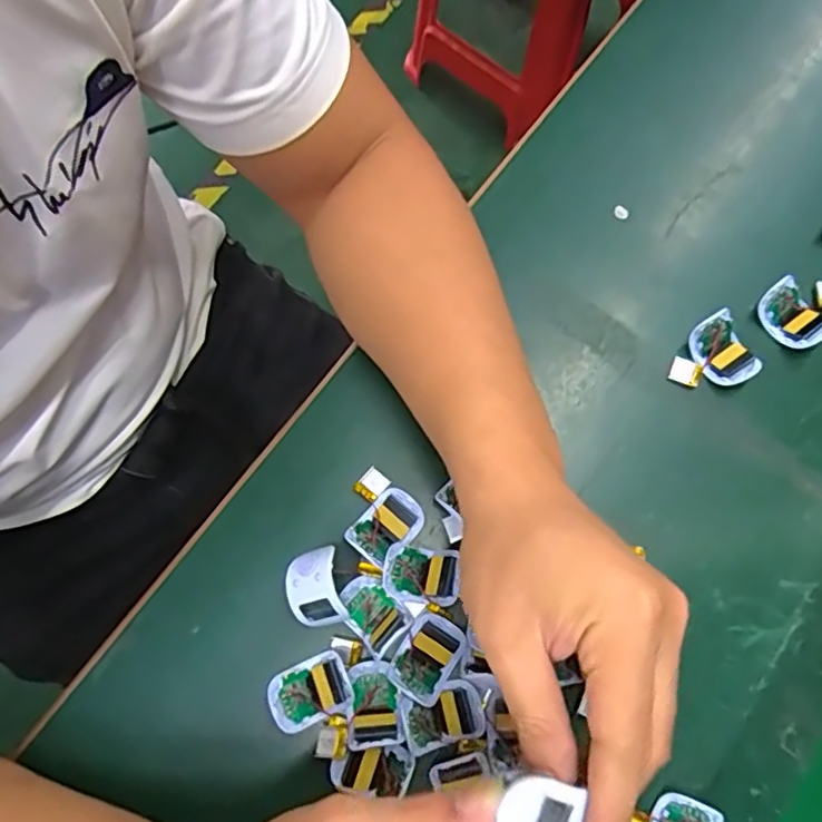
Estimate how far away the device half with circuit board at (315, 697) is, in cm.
34.1
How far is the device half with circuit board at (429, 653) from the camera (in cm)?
34.5
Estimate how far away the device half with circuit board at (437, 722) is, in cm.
33.7
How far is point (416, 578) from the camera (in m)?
0.35
